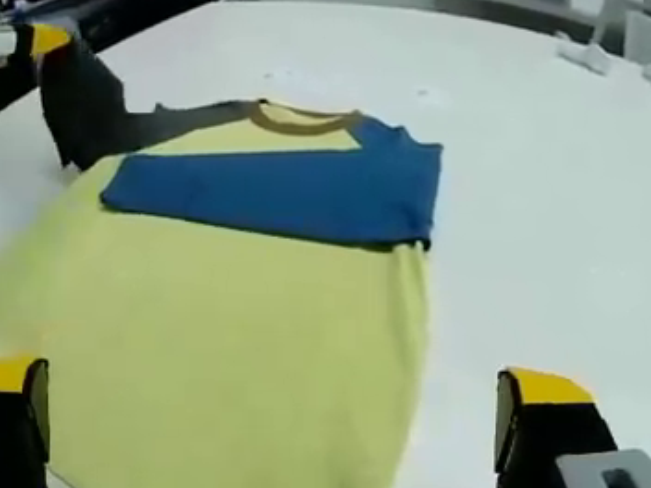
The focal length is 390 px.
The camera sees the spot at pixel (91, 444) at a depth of 175 mm.
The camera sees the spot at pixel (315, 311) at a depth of 253 mm.
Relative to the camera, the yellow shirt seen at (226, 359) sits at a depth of 226 mm.
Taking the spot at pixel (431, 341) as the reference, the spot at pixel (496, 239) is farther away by 62 mm.
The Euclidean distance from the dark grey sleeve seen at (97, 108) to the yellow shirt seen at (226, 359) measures 304 mm.
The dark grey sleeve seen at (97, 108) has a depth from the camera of 344 mm.
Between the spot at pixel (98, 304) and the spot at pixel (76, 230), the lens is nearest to the spot at pixel (98, 304).
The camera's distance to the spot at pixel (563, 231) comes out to 306 mm.
